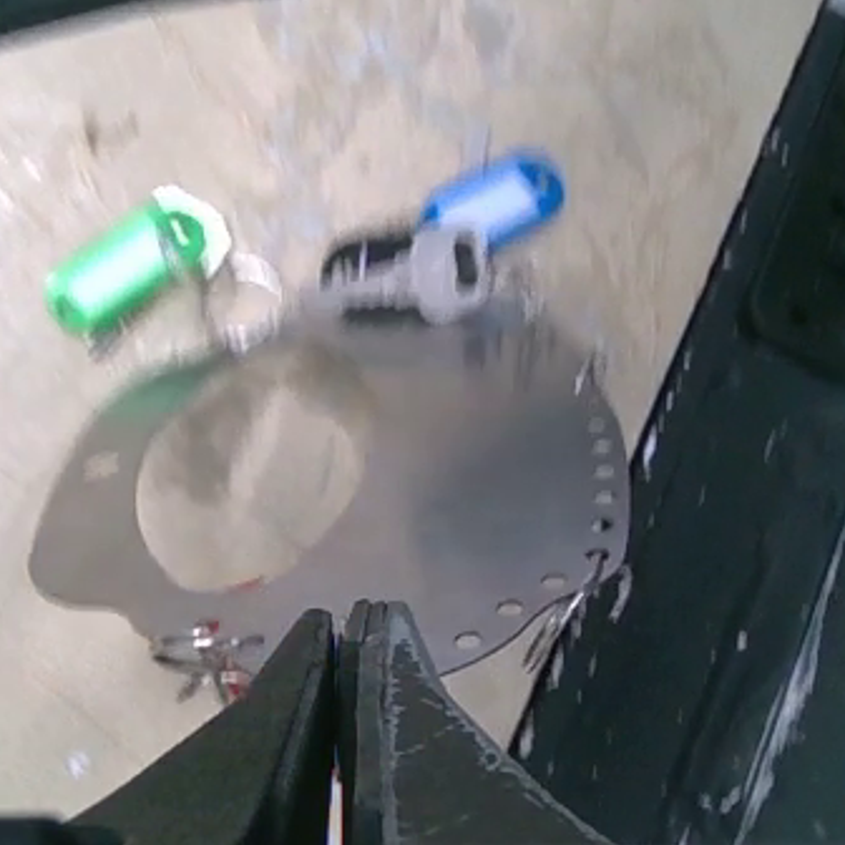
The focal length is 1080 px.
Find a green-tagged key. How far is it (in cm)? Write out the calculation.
Location: (167, 245)
Opposite edges: (64, 326), (214, 209)
Size in the image = √((214 - 64)² + (326 - 209)²) = 190 px
Real size ≈ 5.4 cm
Distance from the camera = focal length · real size / size in the image = 1080 · 5.4 / 190 = 30.7 cm
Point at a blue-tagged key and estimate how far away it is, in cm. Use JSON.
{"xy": [521, 179], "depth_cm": 32.1}
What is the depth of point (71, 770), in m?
0.266
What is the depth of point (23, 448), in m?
0.286
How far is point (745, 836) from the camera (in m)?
0.279
